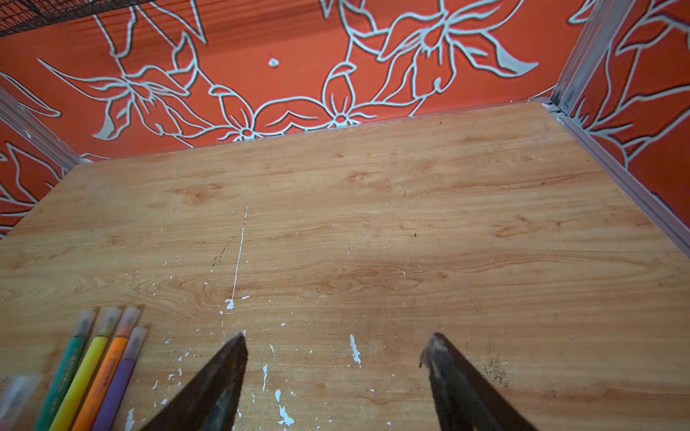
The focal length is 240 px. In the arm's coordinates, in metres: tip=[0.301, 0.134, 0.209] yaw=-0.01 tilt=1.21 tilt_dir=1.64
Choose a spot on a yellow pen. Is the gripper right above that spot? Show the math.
Yellow pen: pixel (65, 416)
Where the gripper would land: (375, 403)
Error right in the picture ~ -0.340 m
Error up in the picture ~ -0.004 m
Picture right, in the arm's axes = (cos(yaw), sin(yaw)) = (cos(-0.01), sin(-0.01)) = (1.000, -0.010)
Picture up, in the arm's axes = (-sin(yaw), cos(yaw)) = (0.010, 1.000)
Move = error right * picture right + error up * picture up = -0.340 * (1.000, -0.010) + (-0.004) * (0.010, 1.000) = (-0.340, -0.001) m
New position = tip + move = (0.301, 0.134) + (-0.340, -0.001) = (-0.039, 0.133) m
Length of the move = sqrt((-0.340)**2 + (-0.001)**2) = 0.340 m
Lined up (within 0.02 m)? 0.340 >= 0.02, so no
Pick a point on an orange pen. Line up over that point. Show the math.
Orange pen: pixel (106, 371)
Where the gripper would land: (375, 403)
Error right in the picture ~ -0.314 m
Error up in the picture ~ 0.034 m
Picture right, in the arm's axes = (cos(yaw), sin(yaw)) = (cos(-0.01), sin(-0.01)) = (1.000, -0.010)
Picture up, in the arm's axes = (-sin(yaw), cos(yaw)) = (0.010, 1.000)
Move = error right * picture right + error up * picture up = -0.314 * (1.000, -0.010) + 0.034 * (0.010, 1.000) = (-0.314, 0.037) m
New position = tip + move = (0.301, 0.134) + (-0.314, 0.037) = (-0.013, 0.171) m
Length of the move = sqrt((-0.314)**2 + 0.037**2) = 0.316 m
Already lined up (within 0.02 m)? 0.316 >= 0.02, so no
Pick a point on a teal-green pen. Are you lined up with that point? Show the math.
Teal-green pen: pixel (70, 360)
Where the gripper would land: (375, 403)
Error right in the picture ~ -0.378 m
Error up in the picture ~ 0.048 m
Picture right, in the arm's axes = (cos(yaw), sin(yaw)) = (cos(-0.01), sin(-0.01)) = (1.000, -0.010)
Picture up, in the arm's axes = (-sin(yaw), cos(yaw)) = (0.010, 1.000)
Move = error right * picture right + error up * picture up = -0.378 * (1.000, -0.010) + 0.048 * (0.010, 1.000) = (-0.378, 0.052) m
New position = tip + move = (0.301, 0.134) + (-0.378, 0.052) = (-0.077, 0.186) m
Length of the move = sqrt((-0.378)**2 + 0.052**2) = 0.382 m
Lined up (within 0.02 m)? 0.382 >= 0.02, so no
